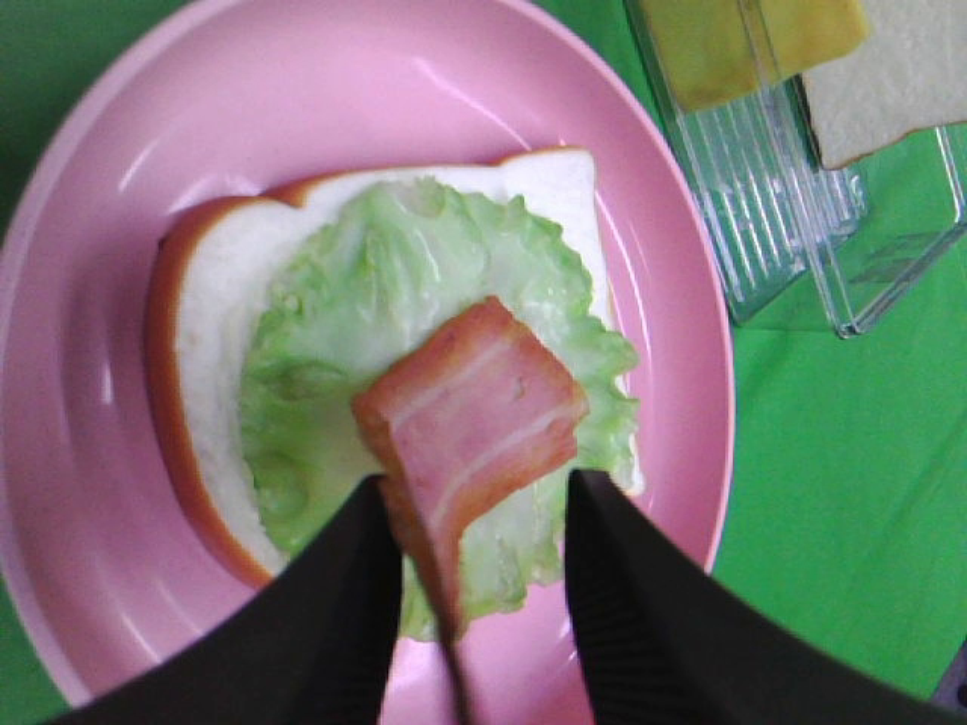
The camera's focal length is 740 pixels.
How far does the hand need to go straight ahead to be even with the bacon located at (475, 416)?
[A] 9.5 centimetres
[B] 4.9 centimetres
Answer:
[B] 4.9 centimetres
